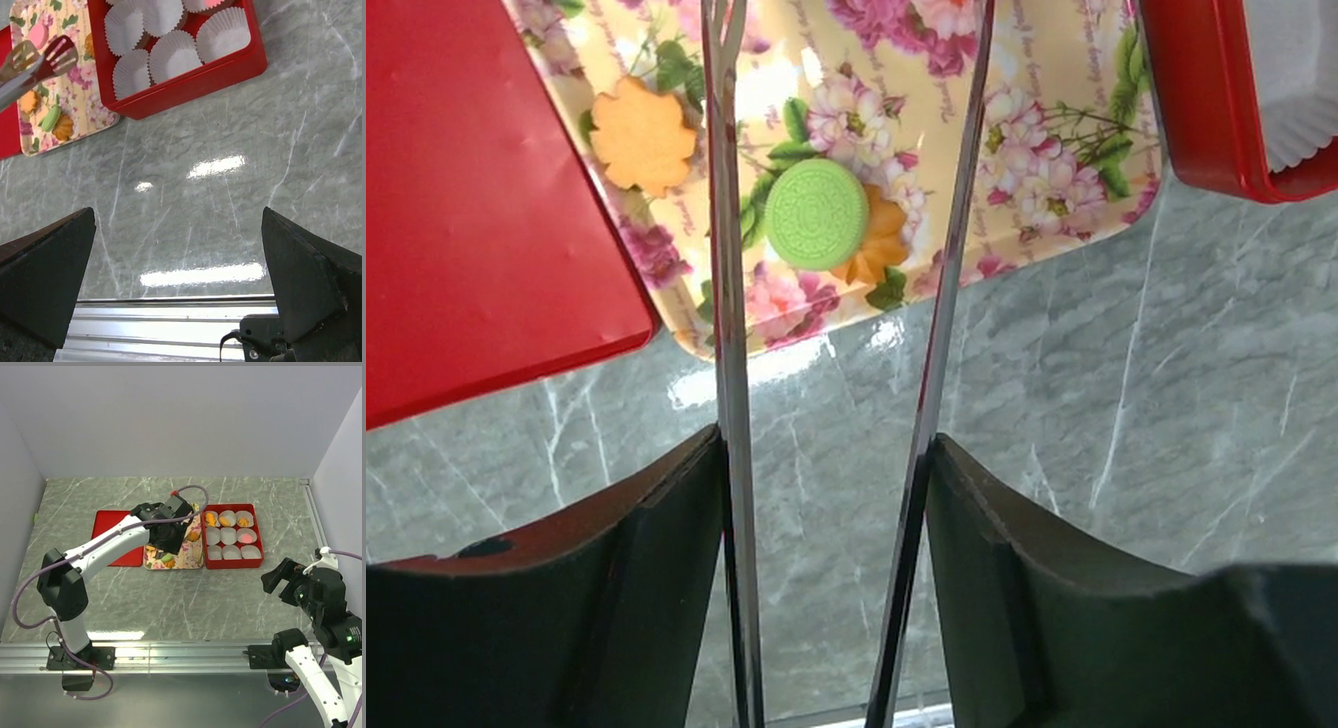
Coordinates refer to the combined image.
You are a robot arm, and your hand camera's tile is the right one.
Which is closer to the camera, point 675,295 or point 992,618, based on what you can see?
point 992,618

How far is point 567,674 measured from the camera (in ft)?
0.219

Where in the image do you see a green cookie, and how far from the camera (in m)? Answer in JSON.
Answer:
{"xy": [821, 214], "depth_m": 0.243}

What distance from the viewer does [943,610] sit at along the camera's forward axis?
0.117 m

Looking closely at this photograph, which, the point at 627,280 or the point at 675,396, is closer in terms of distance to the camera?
the point at 627,280

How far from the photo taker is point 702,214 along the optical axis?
265 millimetres

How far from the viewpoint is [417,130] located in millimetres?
263

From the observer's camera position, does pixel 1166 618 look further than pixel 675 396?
No

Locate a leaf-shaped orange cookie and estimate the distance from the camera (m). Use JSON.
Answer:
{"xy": [642, 135], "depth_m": 0.241}

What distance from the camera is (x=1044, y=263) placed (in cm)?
26.6

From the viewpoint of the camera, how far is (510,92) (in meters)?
0.254

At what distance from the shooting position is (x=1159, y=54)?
22.0cm

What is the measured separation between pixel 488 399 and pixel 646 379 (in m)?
0.087

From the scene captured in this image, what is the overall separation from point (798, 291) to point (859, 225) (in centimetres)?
5.2

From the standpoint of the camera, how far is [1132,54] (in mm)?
219

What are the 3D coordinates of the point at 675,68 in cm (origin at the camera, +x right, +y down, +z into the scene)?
(-7.0, -11.7, 24.3)

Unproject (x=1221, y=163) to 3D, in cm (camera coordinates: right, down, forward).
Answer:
(12.5, -6.8, 20.5)

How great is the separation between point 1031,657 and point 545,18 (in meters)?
0.276

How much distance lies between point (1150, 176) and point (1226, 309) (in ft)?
0.252
